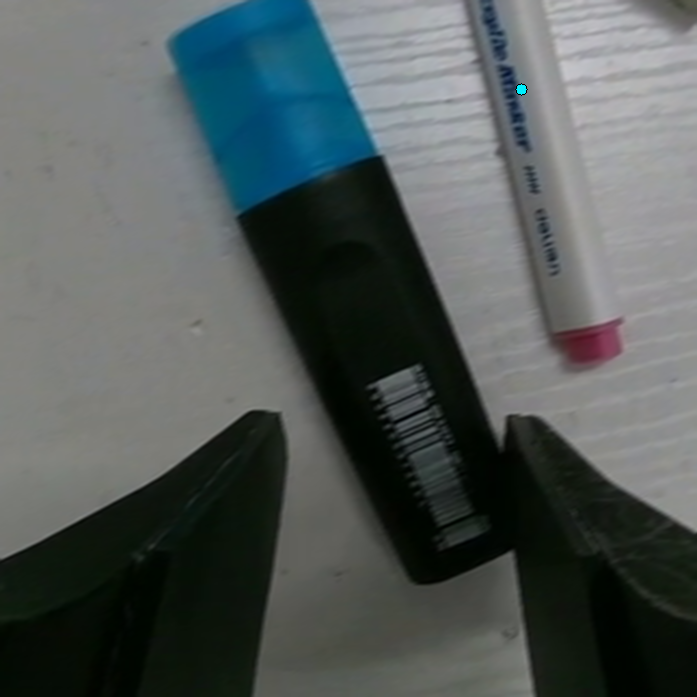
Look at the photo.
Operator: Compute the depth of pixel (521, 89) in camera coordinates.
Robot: Pixel (521, 89) sits about 149 mm away.
